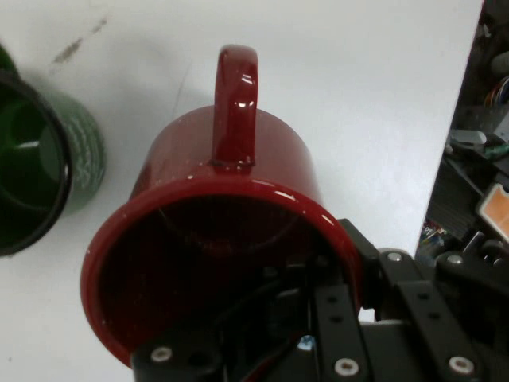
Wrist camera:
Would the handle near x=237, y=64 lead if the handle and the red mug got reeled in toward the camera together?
yes
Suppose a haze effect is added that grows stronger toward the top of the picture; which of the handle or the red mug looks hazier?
the handle
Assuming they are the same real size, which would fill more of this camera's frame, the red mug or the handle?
the handle
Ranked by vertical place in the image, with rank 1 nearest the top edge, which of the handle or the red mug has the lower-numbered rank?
the handle
